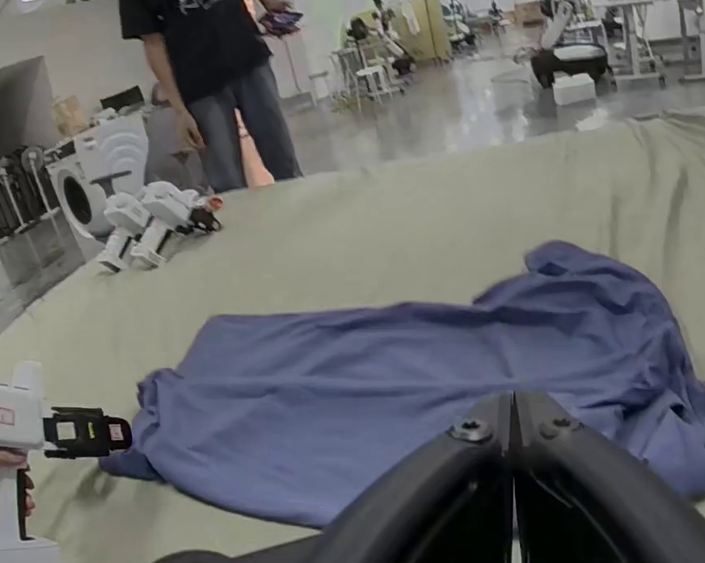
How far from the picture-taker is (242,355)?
62.7 centimetres

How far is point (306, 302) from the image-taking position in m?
0.702

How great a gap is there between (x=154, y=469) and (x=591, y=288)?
530mm

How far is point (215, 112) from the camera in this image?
1549mm

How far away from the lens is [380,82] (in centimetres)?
550.2

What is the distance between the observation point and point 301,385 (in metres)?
0.523

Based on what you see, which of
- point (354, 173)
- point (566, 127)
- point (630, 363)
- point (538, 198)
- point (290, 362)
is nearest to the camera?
point (630, 363)

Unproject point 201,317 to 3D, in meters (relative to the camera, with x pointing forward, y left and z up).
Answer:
(0.778, 0.258, -0.065)

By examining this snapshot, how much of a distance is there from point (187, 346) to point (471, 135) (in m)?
2.904

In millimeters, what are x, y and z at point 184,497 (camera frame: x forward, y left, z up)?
(446, 188, -222)

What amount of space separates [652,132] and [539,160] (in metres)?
0.271

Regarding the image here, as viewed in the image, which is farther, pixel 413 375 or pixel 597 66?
pixel 597 66

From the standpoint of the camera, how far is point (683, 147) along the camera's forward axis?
26.91 inches

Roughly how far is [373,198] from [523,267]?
1.613 feet

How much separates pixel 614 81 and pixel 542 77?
676 millimetres

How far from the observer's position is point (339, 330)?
0.596 metres

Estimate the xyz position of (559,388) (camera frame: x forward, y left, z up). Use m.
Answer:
(0.381, -0.179, -0.103)

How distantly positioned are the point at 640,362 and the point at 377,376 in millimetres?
272

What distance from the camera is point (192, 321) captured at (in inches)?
30.51

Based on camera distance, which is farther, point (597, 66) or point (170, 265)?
point (597, 66)

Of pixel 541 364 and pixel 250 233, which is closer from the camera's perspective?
pixel 541 364

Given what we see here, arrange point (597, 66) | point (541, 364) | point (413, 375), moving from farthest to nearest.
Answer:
point (597, 66) > point (413, 375) > point (541, 364)

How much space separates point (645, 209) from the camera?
569 mm
